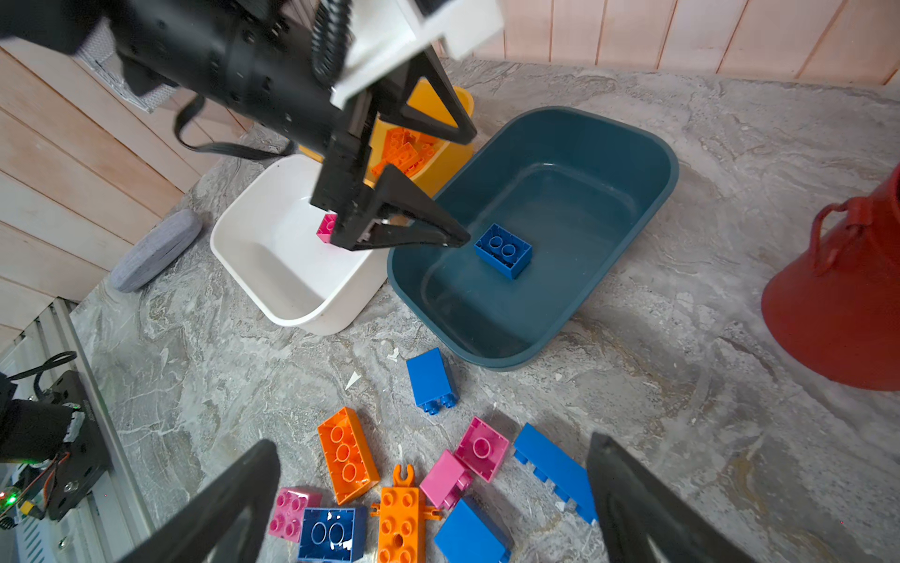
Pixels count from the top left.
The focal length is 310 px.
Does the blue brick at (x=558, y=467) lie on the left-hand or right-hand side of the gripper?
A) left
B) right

B)

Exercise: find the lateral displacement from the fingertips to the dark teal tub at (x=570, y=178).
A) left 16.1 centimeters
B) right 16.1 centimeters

B)

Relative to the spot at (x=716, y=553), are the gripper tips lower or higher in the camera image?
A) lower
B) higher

B)

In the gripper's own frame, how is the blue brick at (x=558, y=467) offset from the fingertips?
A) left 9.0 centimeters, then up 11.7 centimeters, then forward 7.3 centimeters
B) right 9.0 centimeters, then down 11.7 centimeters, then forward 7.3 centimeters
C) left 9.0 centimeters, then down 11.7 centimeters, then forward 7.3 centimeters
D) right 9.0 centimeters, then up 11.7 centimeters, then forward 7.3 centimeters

B)

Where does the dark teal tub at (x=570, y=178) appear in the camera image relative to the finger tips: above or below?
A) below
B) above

B)

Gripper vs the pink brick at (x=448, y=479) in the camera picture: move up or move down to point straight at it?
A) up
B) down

B)

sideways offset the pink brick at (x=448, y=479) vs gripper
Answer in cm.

right 1.7 centimeters

